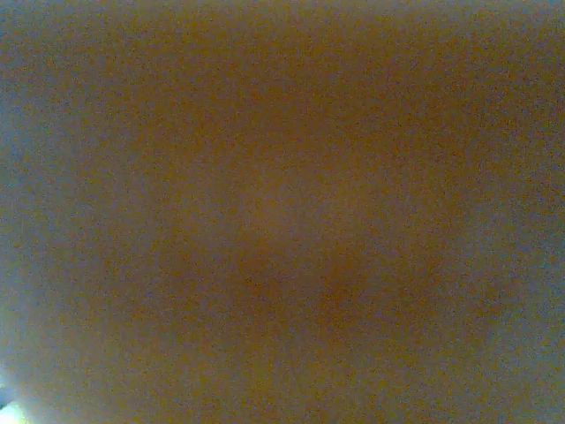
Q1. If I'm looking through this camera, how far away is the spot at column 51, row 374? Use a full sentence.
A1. The camera sees the spot at column 51, row 374 at a depth of 2.4 in.

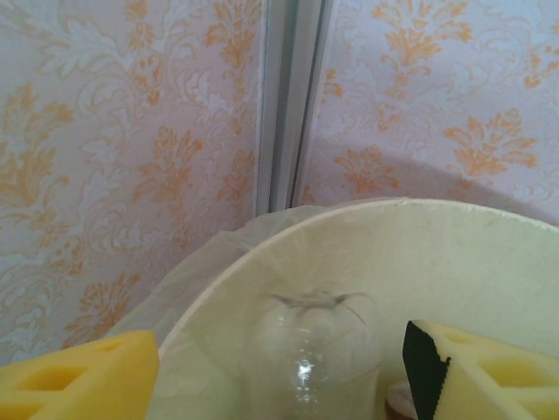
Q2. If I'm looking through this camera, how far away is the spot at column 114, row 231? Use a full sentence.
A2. The camera sees the spot at column 114, row 231 at a depth of 7.2 in.

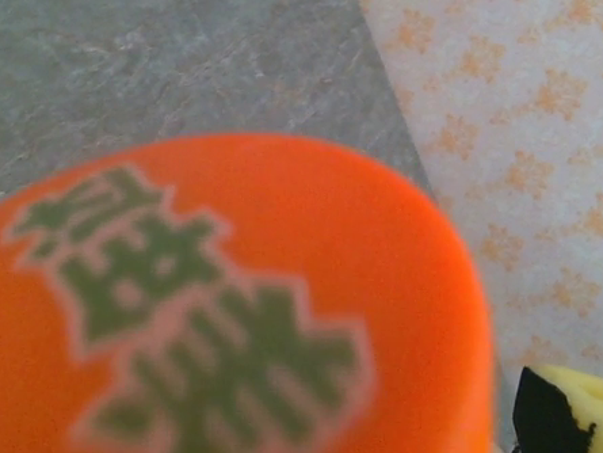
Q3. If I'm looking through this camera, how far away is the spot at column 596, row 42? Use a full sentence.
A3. The camera sees the spot at column 596, row 42 at a depth of 20.6 in.

